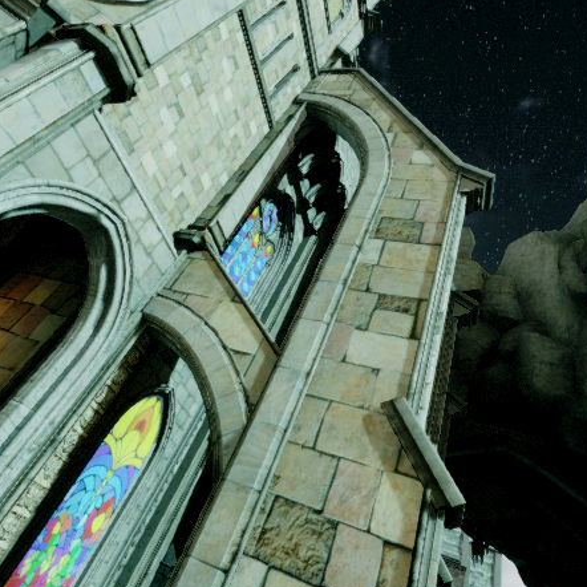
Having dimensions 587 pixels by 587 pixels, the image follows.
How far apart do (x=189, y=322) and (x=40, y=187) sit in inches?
123

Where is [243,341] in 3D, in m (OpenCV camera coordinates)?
(-0.81, 0.75, 7.25)

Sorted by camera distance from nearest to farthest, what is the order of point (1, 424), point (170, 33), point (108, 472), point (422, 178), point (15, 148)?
point (15, 148) → point (1, 424) → point (170, 33) → point (422, 178) → point (108, 472)

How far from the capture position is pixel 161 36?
718 centimetres

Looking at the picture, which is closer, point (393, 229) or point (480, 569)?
point (393, 229)

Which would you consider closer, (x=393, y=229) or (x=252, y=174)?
(x=393, y=229)

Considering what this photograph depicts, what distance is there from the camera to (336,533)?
515 centimetres

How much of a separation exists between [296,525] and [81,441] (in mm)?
4000

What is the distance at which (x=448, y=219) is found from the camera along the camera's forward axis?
7873 millimetres

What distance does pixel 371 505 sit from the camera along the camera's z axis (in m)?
5.24

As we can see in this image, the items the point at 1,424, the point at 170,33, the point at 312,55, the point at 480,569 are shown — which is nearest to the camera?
the point at 1,424

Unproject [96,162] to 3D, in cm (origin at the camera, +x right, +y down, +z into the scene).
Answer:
(-313, -211, 674)

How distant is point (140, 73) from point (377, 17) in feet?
49.0

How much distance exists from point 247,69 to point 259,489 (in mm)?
9594

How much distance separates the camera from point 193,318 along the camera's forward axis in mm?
7812

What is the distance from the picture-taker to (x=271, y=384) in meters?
6.47

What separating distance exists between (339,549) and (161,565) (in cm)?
657

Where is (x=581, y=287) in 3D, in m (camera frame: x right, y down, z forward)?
(11.58, -0.29, 16.54)

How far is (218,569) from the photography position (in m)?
5.15

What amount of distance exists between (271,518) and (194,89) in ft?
26.7

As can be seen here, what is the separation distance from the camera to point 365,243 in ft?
26.4

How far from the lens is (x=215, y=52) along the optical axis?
929 centimetres

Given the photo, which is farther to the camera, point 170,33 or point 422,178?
point 422,178
